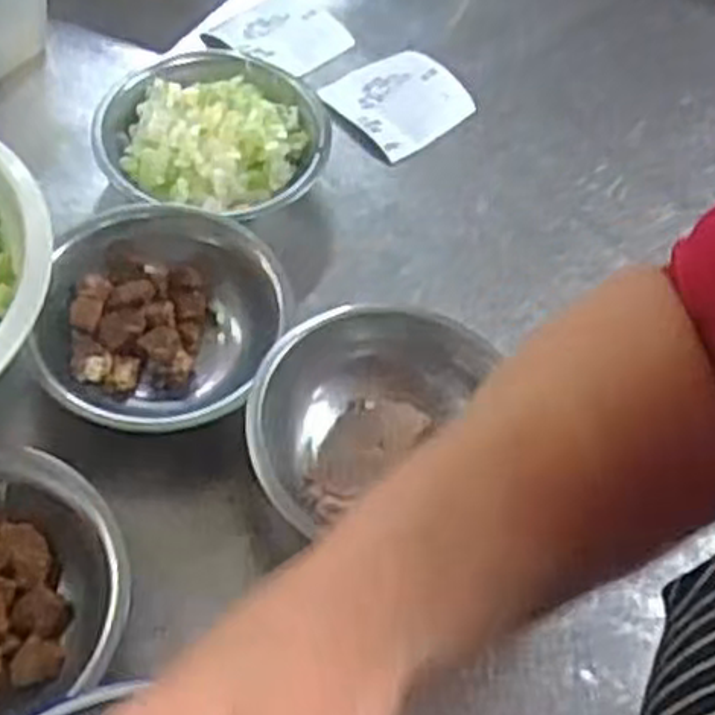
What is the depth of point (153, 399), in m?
0.52
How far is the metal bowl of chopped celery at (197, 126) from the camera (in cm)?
62.4
